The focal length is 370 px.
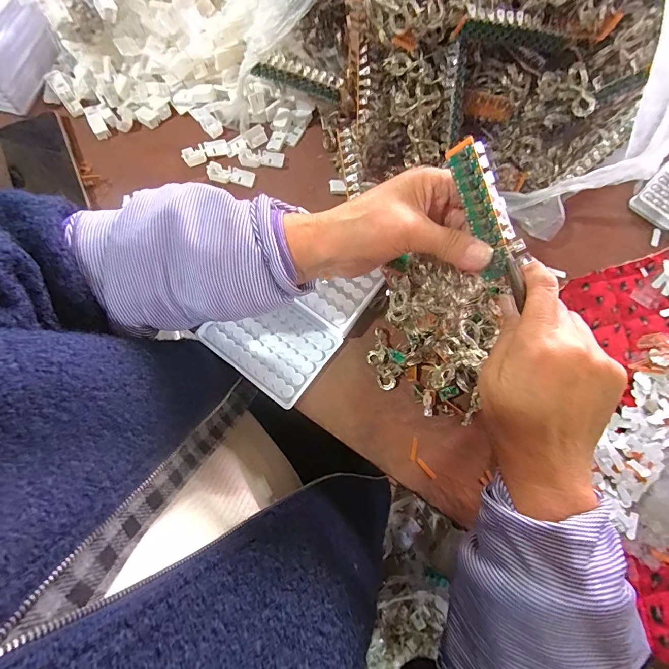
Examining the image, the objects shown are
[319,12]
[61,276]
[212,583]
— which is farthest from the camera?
[319,12]

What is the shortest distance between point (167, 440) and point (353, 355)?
196mm

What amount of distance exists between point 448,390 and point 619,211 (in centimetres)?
31.6

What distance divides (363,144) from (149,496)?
1.308 feet

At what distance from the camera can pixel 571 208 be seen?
1.436 feet

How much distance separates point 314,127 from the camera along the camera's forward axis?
1.589ft

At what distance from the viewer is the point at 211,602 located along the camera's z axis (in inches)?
8.65

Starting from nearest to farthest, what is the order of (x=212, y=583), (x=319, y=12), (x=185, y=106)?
(x=212, y=583), (x=319, y=12), (x=185, y=106)

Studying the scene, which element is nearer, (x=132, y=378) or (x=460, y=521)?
(x=132, y=378)

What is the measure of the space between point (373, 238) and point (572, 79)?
315 mm

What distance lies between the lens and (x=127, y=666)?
173 mm

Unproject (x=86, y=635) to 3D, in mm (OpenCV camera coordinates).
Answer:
(-113, 138, 168)

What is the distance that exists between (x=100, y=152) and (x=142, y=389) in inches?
15.33

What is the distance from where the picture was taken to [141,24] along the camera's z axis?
1.462 feet

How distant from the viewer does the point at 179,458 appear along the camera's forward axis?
28.6 centimetres

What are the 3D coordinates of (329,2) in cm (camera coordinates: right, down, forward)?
(-0.6, -38.6, 42.6)

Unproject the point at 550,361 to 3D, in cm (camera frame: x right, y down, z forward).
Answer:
(13.6, 1.7, 23.0)

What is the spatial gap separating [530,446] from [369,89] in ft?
1.29

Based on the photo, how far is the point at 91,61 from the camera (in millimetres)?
470

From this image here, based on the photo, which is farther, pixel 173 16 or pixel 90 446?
pixel 173 16

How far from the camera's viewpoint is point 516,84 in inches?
15.54

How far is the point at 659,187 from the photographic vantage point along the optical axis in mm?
442

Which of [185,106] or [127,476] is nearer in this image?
[127,476]
